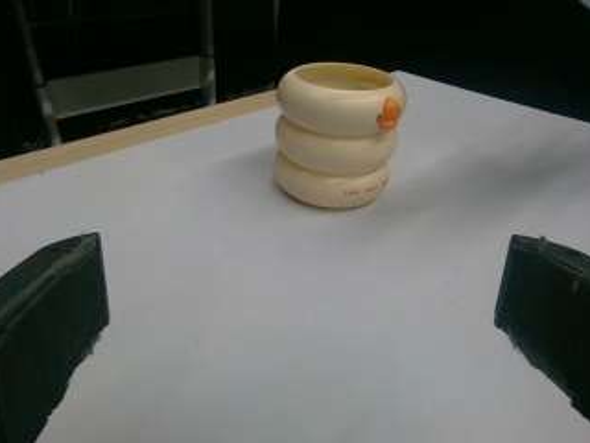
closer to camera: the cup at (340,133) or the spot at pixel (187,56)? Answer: The nearer one is the cup at (340,133).
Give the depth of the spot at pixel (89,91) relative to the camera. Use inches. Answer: Around 60.3 inches.
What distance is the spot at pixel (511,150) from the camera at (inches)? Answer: Close to 18.7 inches.
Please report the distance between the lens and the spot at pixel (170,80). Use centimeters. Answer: 176.3 centimeters.
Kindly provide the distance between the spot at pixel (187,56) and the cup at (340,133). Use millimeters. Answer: Just about 1752 millimeters.
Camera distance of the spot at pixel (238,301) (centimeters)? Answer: It's about 25.1 centimeters away.
